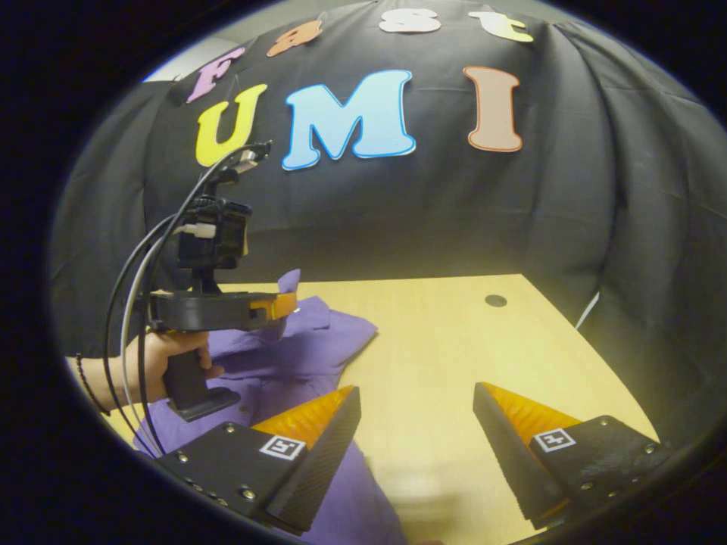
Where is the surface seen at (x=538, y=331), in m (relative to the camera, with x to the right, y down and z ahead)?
(0.323, 0.126, 0.357)

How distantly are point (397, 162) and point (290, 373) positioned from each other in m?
0.540

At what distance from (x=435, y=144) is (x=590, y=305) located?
680 millimetres

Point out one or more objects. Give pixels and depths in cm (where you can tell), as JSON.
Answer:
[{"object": "sleeve cuff", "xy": [291, 281]}, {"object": "garment", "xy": [289, 363], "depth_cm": 37.3}, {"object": "table", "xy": [456, 356], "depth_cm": 35.0}]

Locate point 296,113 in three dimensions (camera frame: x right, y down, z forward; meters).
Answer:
(-0.212, -0.485, 0.515)

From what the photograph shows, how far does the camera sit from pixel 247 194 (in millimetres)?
634

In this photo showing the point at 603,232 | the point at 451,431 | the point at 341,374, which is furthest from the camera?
the point at 603,232

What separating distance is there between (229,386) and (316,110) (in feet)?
2.341

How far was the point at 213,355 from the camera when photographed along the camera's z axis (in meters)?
0.346

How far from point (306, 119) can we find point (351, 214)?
332 mm

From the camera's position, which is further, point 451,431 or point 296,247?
point 296,247

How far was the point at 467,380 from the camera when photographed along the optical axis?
0.294 m

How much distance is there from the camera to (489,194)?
20.15 inches

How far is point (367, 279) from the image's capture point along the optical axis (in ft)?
2.197

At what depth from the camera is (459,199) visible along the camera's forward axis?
53.3cm

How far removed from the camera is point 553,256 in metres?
0.508

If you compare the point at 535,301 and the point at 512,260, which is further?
the point at 512,260

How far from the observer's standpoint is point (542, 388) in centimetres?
23.8
